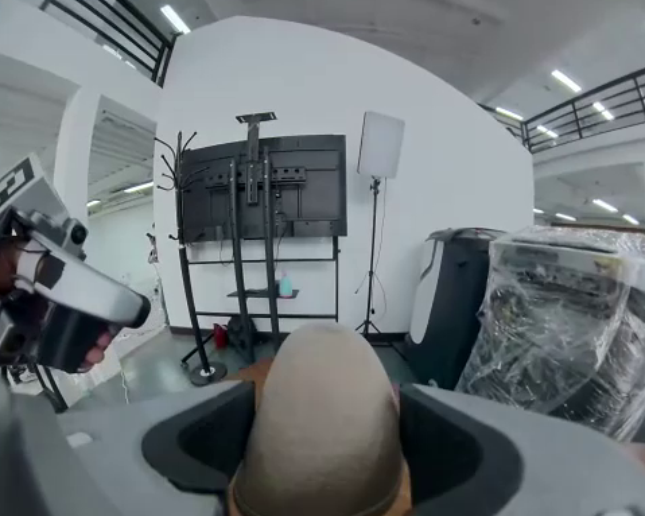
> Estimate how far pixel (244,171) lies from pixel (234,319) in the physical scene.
They're about 1.20 meters apart.
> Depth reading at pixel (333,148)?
Somewhere near 1.24 meters.
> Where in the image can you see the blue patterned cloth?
I don't see the blue patterned cloth anywhere in the frame.
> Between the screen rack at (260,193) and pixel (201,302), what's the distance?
Straight line: 1.11 meters.
